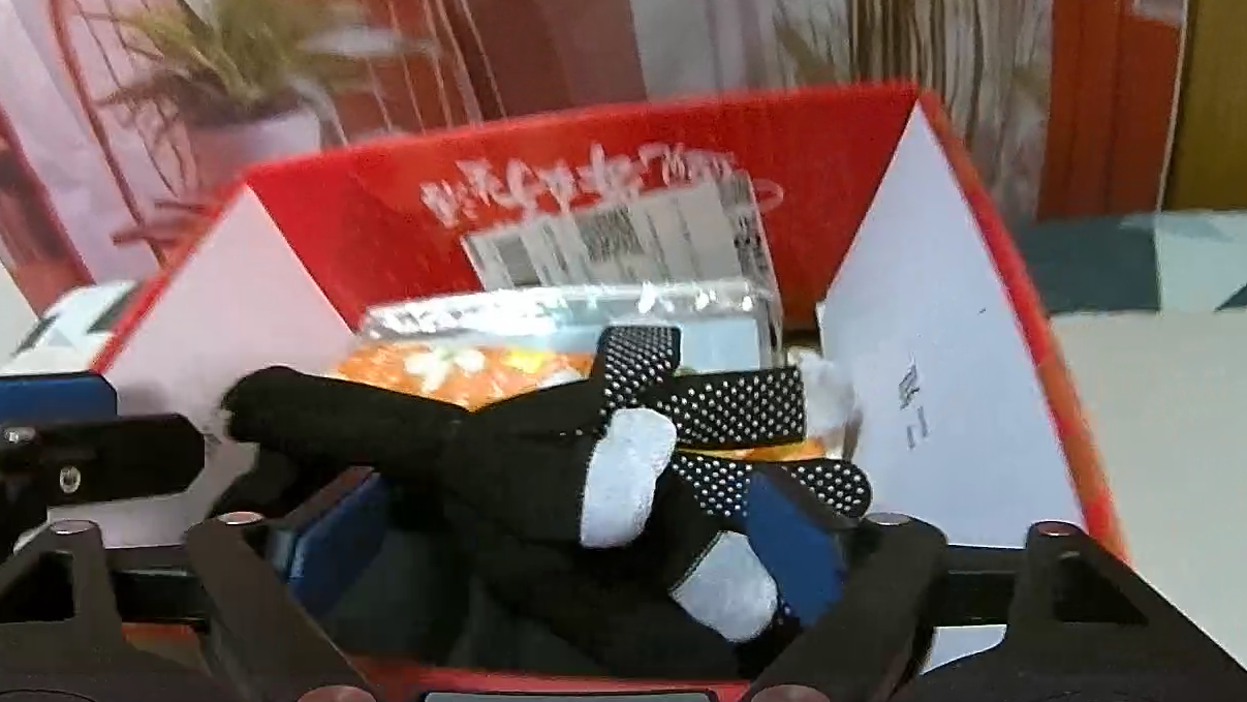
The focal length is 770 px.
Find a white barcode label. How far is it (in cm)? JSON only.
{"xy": [702, 231], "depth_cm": 32.4}
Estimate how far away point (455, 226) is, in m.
0.34
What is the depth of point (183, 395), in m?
0.28
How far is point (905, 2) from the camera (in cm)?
43.3
